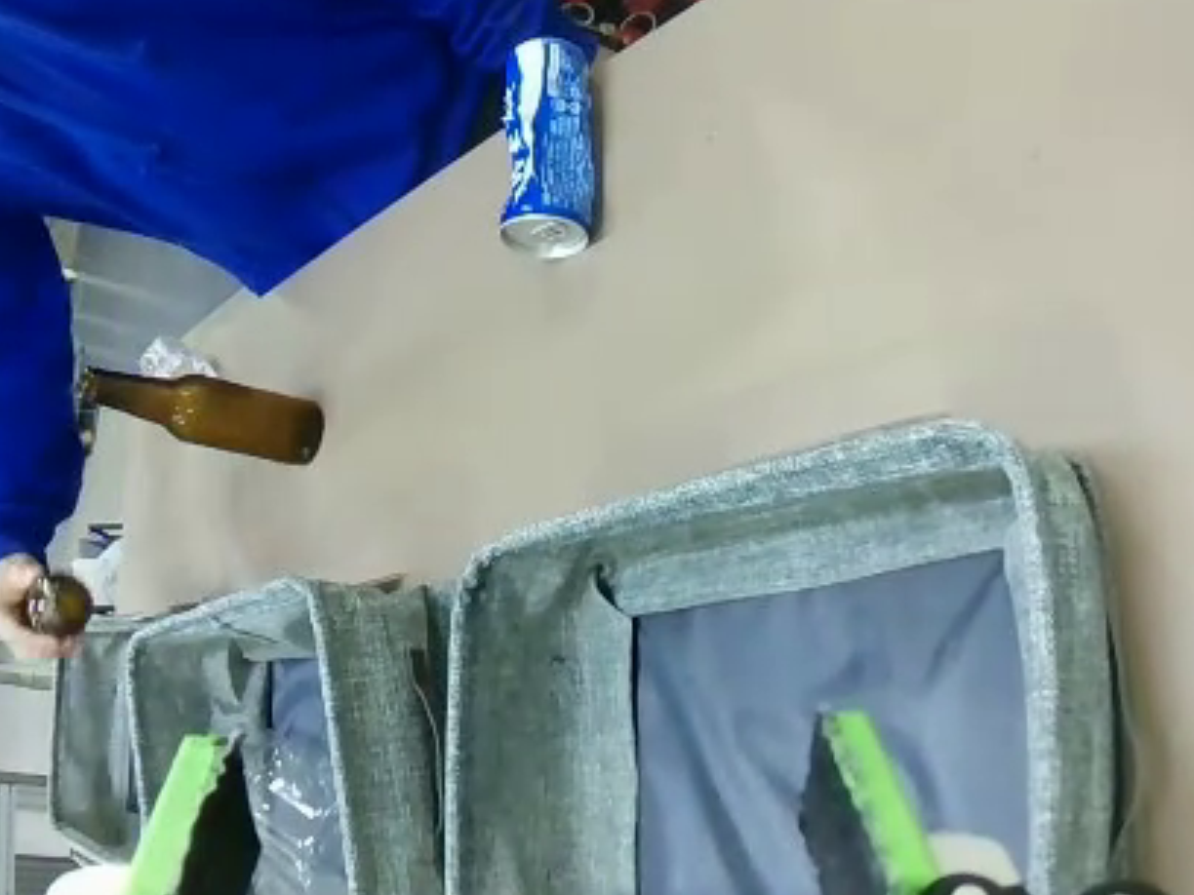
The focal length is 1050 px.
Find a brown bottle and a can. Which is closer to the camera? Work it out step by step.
Brown bottle: pixel (209, 410), depth ≈ 77.1 cm
Can: pixel (548, 217), depth ≈ 58.1 cm
Comparison: 58.1 < 77.1
Answer: can
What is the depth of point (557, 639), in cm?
52.6
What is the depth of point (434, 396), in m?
0.704
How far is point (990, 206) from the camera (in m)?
0.400
